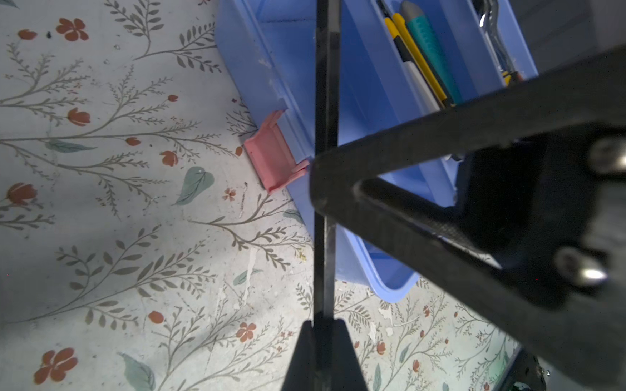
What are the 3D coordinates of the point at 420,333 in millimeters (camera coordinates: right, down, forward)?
(127, 152, 277)

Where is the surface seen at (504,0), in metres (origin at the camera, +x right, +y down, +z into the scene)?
(0.222, -0.211, 0.271)

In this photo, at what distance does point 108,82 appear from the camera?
178 mm

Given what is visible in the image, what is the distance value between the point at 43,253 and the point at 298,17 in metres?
0.283

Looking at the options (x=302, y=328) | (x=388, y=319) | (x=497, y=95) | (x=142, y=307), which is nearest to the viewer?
(x=497, y=95)

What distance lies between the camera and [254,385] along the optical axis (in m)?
0.185

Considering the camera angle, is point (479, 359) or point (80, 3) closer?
point (80, 3)

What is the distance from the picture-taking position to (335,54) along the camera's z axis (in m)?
0.077

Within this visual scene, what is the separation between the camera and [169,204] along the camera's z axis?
0.182 meters

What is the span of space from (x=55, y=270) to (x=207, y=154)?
111 mm

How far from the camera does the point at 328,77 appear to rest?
0.077 meters

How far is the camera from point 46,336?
0.141 m

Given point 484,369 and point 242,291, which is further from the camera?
point 484,369

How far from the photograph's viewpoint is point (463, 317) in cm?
32.1

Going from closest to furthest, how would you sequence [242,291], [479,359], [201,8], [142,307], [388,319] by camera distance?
[142,307]
[242,291]
[201,8]
[388,319]
[479,359]

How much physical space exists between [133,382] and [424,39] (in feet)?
1.144

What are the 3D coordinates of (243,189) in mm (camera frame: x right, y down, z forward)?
(-59, -5, 210)

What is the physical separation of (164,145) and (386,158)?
18.3 cm

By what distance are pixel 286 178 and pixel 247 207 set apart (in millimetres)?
42

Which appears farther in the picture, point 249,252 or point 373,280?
point 249,252

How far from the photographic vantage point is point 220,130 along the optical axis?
0.689 feet

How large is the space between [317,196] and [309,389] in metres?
0.049

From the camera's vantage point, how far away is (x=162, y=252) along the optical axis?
17.4cm
